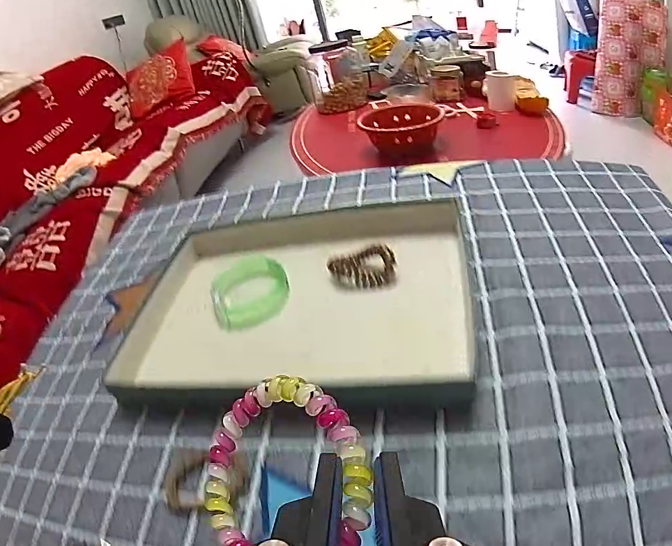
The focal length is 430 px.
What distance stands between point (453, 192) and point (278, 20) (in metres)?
4.01

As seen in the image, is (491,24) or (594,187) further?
(491,24)

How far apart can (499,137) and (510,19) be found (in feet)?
13.83

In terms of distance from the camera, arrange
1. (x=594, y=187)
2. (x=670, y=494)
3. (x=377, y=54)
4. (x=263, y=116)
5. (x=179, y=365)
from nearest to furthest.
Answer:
(x=670, y=494) < (x=179, y=365) < (x=594, y=187) < (x=377, y=54) < (x=263, y=116)

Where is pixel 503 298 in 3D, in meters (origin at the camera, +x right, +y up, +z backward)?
(0.134, -0.017, -0.327)

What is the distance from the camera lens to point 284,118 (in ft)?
8.61

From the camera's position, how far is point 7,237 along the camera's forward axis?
104.6 centimetres

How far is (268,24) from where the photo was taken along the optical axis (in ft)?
10.55

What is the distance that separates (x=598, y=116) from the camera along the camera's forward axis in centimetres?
205.8

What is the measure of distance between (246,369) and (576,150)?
1.96 m

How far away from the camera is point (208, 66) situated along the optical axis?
6.697ft

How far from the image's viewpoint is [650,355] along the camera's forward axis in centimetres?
25.0

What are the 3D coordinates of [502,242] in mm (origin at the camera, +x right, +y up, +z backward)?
(155, 33, -385)

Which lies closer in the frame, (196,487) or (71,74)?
(196,487)

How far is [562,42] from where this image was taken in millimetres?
2643

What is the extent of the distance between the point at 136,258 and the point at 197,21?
10.720 ft

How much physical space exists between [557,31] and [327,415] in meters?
3.62

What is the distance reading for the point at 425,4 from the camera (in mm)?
3919

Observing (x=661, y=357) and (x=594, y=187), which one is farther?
(x=594, y=187)

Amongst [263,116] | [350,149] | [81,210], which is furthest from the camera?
[263,116]

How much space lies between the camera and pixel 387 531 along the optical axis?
0.07m

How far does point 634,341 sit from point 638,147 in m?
2.06

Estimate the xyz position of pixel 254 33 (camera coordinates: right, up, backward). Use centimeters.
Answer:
(-64.7, 194.7, -302.0)
